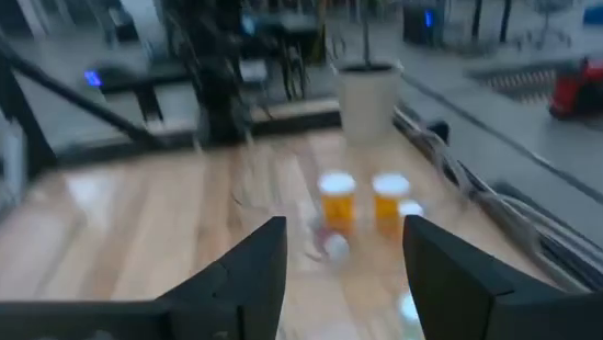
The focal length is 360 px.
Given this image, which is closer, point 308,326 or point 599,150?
point 308,326

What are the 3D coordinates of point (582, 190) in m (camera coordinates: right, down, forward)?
(1.754, 0.127, 2.165)

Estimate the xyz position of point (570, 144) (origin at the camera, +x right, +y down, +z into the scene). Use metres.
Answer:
(2.061, -0.197, 2.660)

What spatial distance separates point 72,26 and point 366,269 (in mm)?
4171

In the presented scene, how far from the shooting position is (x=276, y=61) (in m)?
0.606

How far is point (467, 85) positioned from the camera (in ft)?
12.342

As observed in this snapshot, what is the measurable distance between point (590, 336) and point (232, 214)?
506 millimetres

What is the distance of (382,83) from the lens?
66.0 centimetres

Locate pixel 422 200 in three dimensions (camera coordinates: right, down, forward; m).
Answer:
(0.184, 0.046, 0.534)

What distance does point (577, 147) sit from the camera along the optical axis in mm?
2608

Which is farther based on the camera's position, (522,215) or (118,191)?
(118,191)

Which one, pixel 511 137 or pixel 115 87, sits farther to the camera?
pixel 511 137

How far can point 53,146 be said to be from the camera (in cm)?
69.1

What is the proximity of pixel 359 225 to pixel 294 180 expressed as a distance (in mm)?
152

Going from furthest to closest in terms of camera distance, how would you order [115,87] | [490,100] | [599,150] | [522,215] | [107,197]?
[490,100]
[599,150]
[115,87]
[107,197]
[522,215]

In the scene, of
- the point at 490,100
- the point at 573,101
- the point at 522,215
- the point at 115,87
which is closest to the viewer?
the point at 522,215

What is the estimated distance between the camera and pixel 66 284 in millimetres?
425

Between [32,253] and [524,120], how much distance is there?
349.3cm

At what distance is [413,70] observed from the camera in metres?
4.129

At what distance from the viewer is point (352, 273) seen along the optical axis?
16.51 inches

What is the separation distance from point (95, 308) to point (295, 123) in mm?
754

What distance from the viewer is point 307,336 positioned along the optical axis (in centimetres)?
35.3

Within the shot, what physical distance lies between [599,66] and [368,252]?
354.0 centimetres
